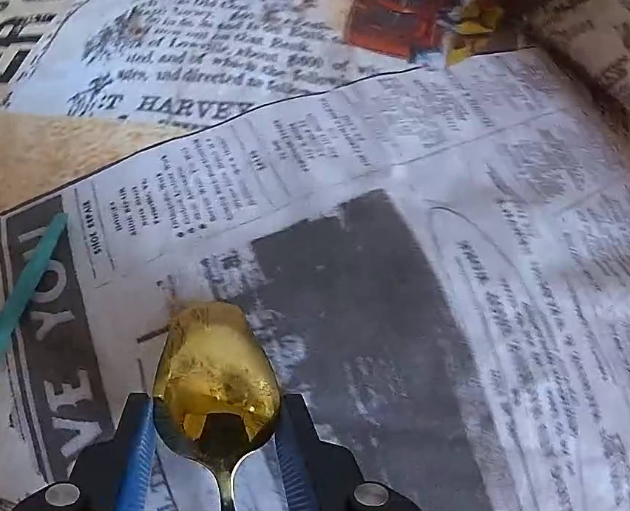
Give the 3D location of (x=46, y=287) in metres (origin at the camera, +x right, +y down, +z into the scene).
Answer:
(-0.089, 0.010, 0.133)

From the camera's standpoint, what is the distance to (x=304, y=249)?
0.151 metres

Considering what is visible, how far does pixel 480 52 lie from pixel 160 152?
0.179 meters

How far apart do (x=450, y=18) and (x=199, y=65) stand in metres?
0.151

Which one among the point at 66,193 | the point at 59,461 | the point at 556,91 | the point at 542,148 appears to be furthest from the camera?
the point at 556,91

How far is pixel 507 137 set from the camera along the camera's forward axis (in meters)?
0.194

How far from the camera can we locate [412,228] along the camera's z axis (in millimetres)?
161

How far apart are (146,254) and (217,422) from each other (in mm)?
65

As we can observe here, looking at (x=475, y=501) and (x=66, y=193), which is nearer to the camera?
(x=475, y=501)

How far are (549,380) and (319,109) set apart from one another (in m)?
0.136

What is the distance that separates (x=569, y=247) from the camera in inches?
6.75

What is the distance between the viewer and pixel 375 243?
0.511 feet

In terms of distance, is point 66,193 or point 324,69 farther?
point 324,69

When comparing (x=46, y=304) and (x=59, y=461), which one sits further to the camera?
(x=46, y=304)

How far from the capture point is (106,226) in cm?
14.6

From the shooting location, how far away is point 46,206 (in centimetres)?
14.7

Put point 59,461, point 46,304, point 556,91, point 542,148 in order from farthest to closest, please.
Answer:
point 556,91
point 542,148
point 46,304
point 59,461

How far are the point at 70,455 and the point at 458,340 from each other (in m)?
0.127

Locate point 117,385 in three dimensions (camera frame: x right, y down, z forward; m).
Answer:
(-0.058, 0.039, 0.123)

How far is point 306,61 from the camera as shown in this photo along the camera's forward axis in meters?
0.198

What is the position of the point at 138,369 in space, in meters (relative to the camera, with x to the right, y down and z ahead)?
(-0.052, 0.034, 0.126)

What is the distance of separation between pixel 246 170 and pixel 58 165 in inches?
2.92

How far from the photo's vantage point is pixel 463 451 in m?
0.130
